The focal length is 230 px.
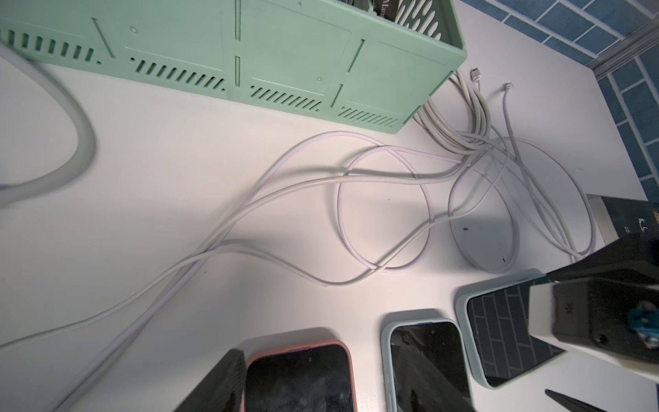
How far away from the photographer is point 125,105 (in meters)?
0.165

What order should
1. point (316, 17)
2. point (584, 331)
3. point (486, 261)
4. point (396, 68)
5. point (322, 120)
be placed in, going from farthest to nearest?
point (486, 261) > point (322, 120) > point (396, 68) > point (316, 17) > point (584, 331)

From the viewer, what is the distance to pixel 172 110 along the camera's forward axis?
175 mm

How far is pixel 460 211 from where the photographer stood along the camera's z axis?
0.252 m

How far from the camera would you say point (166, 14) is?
0.135 metres

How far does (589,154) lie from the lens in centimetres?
39.9

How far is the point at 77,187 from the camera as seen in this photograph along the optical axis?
142 mm

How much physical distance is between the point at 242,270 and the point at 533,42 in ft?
2.140

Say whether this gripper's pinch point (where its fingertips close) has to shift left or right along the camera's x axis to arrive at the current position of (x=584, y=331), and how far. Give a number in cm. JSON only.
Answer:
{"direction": "right", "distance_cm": 11.5}

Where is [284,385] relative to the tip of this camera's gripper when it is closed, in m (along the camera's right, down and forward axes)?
(-0.024, 0.046, 0.049)

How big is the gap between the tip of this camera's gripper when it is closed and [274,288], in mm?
78

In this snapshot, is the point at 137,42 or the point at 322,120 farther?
the point at 322,120

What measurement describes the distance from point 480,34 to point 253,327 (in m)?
0.524

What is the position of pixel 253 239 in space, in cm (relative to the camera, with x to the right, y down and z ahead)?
(-5.1, 1.4, 16.9)

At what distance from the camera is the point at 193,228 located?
0.158 m

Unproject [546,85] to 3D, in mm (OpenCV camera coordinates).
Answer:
(404, -227, 416)

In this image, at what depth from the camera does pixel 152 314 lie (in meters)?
0.136

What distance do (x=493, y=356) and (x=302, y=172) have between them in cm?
22.8

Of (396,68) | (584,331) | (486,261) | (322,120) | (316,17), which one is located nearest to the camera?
(584,331)

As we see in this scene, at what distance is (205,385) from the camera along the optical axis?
0.072 meters

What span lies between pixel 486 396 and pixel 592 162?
0.439 m

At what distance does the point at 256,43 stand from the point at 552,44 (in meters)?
0.681

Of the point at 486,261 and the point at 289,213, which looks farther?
the point at 486,261

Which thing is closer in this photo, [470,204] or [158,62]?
[158,62]

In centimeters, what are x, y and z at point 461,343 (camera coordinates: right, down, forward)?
(11.8, 9.9, 19.6)

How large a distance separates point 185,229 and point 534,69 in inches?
23.75

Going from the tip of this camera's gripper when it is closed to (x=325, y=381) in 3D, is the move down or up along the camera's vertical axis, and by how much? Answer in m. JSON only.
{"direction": "down", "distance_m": 0.049}
